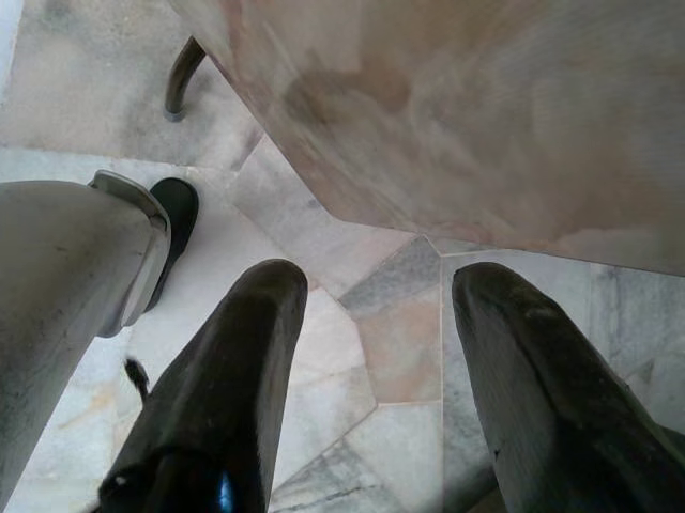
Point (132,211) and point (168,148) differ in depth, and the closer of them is point (132,211).
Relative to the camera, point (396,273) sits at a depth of 66.7 centimeters.
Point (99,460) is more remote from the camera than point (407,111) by 46.2 centimeters.
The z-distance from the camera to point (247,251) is 61.1 centimeters.
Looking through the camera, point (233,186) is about 59.0 centimeters away.
